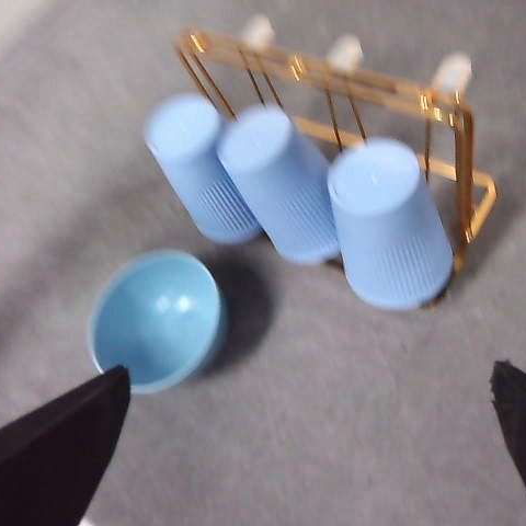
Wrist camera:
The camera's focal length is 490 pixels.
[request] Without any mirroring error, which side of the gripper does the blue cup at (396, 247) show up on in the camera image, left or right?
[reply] right
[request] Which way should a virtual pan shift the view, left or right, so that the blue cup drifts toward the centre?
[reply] right
